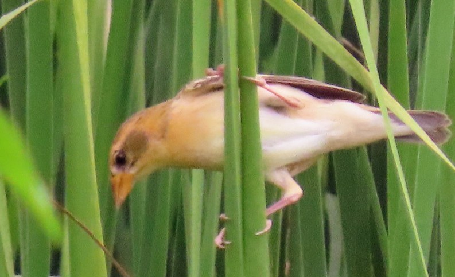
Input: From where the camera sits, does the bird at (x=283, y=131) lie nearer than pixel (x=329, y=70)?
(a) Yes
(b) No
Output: (a)
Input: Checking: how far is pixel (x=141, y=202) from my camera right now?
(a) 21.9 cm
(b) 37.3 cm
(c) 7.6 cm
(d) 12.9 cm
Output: (b)
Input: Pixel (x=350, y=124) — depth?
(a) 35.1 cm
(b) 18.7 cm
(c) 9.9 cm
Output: (a)
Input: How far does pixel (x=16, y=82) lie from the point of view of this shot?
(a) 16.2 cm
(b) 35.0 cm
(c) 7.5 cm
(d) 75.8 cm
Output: (b)
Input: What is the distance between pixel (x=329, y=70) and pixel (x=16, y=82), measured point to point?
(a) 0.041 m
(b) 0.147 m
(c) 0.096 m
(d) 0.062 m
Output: (b)
